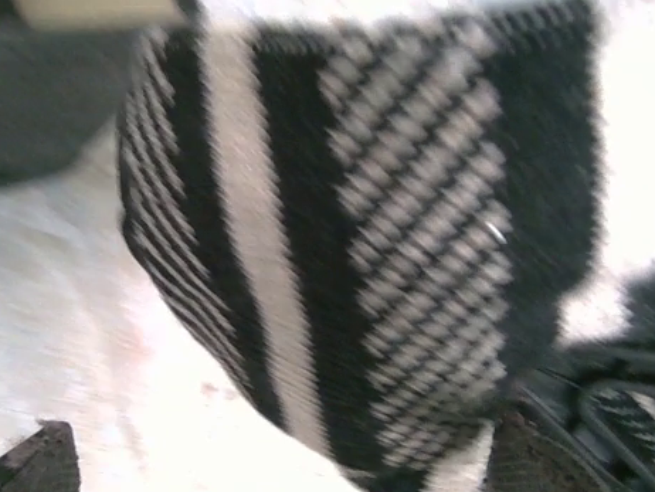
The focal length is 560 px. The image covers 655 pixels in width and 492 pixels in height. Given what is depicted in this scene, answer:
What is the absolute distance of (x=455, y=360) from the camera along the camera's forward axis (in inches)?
3.14

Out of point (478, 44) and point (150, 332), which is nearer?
point (478, 44)

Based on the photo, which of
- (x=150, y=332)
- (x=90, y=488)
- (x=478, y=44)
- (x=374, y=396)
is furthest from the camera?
(x=150, y=332)

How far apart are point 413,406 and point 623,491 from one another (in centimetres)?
2.9

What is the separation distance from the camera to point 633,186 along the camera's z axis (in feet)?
0.220

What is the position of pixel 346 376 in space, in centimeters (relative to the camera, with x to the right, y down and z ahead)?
(0.3, 2.0, 8.4)

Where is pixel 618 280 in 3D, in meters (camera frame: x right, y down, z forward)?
(0.038, 0.005, 0.077)

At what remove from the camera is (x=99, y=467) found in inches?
8.07

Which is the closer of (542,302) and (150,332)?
(542,302)

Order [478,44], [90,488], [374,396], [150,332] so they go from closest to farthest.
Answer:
[478,44] → [374,396] → [90,488] → [150,332]

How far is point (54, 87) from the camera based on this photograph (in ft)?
0.466

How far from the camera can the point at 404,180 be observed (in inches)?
2.50

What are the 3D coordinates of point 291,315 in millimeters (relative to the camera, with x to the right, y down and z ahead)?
(-5, 10, 80)

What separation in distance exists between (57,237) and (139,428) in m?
0.085

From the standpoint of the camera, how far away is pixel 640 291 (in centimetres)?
8.1

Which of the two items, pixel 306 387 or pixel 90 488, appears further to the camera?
pixel 90 488

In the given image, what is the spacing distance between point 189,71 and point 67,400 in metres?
0.178

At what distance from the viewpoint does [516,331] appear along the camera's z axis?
0.255ft

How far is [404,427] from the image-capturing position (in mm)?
91

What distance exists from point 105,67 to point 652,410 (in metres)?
0.148

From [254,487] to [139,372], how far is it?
0.077m

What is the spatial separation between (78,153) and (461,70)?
0.619ft

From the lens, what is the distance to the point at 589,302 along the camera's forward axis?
0.079m
